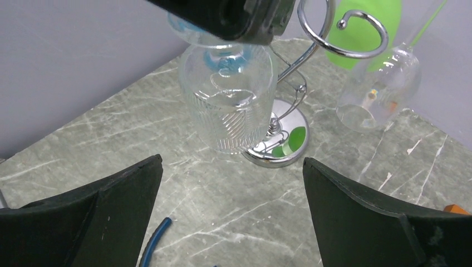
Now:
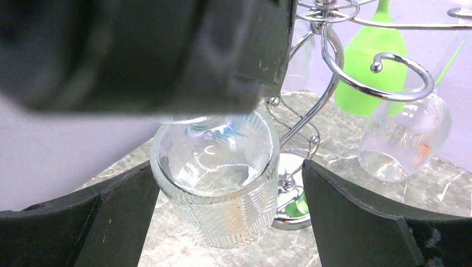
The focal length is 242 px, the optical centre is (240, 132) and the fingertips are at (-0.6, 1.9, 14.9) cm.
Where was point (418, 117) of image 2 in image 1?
[392, 75]
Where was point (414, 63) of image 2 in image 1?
[377, 21]
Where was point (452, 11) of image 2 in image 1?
out of view
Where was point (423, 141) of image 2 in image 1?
[392, 98]
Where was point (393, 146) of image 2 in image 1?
[368, 101]
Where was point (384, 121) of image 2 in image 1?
[362, 77]
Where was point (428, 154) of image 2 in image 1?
[395, 110]
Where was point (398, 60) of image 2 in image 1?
[366, 18]
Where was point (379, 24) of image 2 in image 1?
out of view
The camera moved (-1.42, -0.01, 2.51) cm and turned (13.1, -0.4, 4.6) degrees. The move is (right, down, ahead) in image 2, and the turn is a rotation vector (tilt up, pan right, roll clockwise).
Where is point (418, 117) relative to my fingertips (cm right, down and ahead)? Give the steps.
Match in image 1: (392, 75)
Lens distortion: small
Corrected for the turn = (392, 75) rotated by (-13.1, 0.4, -4.6) degrees = (387, 120)
Shift in x = 387 − 418 = -31 px
Pixels from centre = 387 − 240 = 147 px
Depth = (focal length × move right − pixels from centre × move ahead) / shift = (242 × (-1.42) − 147 × 2.51) / (-31) = (-343.64 − 368.97) / (-31) = -712.61 / (-31) = 23.0 cm
Right of the camera ≈ 17.2 cm
Down from the camera ≈ -1.4 cm
Offset = (right, down, depth) − fingertips = (17.2, -1.4, 23.0) − (-0.6, 1.9, 14.9) = (17.8, -3.3, 8.1) cm
Is that point where the fingertips would close? no
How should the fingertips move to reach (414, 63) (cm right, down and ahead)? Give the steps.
Match in image 1: (377, 21)
Lens distortion: small
Corrected for the turn = (377, 21) rotated by (-13.1, 0.4, -4.6) degrees = (362, 73)
Shift in x = 362 − 414 = -52 px
Pixels from centre = 362 − 240 = 122 px
Depth = (focal length × move right − pixels from centre × move ahead) / shift = (242 × (-1.42) − 122 × 2.51) / (-52) = (-343.64 − 306.22) / (-52) = -649.86 / (-52) = 12.5 cm
Right of the camera = (x − centre x) × depth / focal length = (414 − 240) × 12.5 / 242 = 9.0 cm
Down from the camera = (y − centre y) × depth / focal length = (63 − 132) × 12.5 / 242 = -3.6 cm
Offset = (right, down, depth) − fingertips = (9.0, -3.6, 12.5) − (-0.6, 1.9, 14.9) = (9.6, -5.5, -2.4) cm
Is that point where the fingertips would close? no
